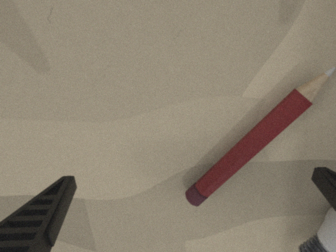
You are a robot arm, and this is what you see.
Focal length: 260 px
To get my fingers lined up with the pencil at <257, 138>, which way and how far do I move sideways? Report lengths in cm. 3.0 cm to the right
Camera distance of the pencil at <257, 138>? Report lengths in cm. roughly 11.4 cm
